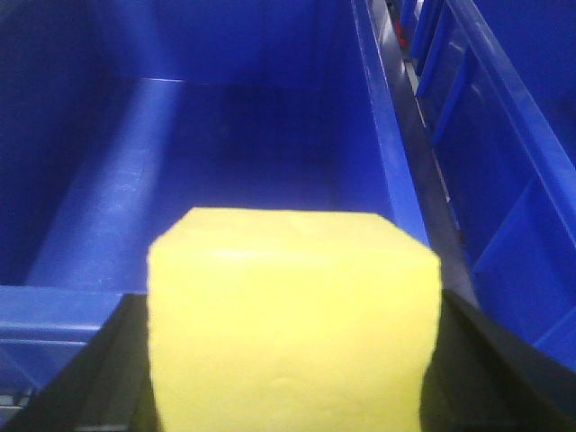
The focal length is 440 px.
How far apart, point to point, are the yellow foam block seen at column 293, row 324 and the blue bin seen at column 62, row 307? (Unit: cm) Tell me briefly.
About 18 cm, straight-line.
how far away is the yellow foam block seen at column 293, row 324 from the camera in this shot
(Unit: cm) Tell me briefly.
About 8 cm.
The blue bin seen at column 62, row 307 is how far from the camera? (Unit: cm) Tell me briefly.
That's 21 cm.
Compute the depth of the point at column 187, row 71 in camera coordinates. (Unit: cm) Tell me briefly.
The point at column 187, row 71 sits about 59 cm away.
The point at column 403, row 334 closer than the point at column 507, row 103? Return a boolean.
true
Depth-wise, the point at column 453, row 79 or the point at column 355, row 371: which comes first? Tell me briefly.
That would be the point at column 355, row 371.
